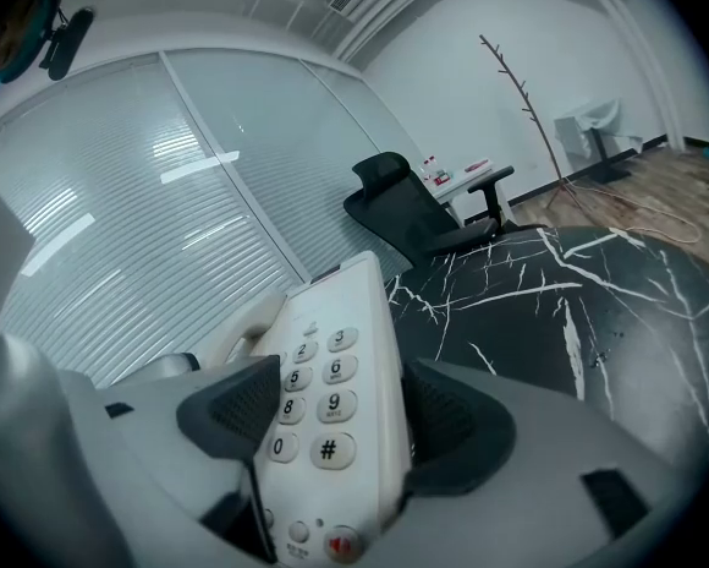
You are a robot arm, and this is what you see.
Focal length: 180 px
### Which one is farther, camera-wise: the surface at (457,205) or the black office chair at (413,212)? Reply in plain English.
The surface at (457,205), it's more distant.

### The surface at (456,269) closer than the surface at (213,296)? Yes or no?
Yes

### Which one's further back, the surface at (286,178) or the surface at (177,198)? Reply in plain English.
The surface at (286,178) is the more distant one.

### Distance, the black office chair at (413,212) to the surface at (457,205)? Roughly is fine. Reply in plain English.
Just about 1753 millimeters.

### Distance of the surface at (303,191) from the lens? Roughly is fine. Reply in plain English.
I'd estimate 692 millimeters.

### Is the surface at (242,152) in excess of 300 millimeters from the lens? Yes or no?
Yes

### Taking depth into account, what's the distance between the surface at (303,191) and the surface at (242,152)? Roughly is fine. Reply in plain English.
roughly 293 millimeters

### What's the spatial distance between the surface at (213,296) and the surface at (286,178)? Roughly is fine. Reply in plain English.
That's roughly 528 millimeters.

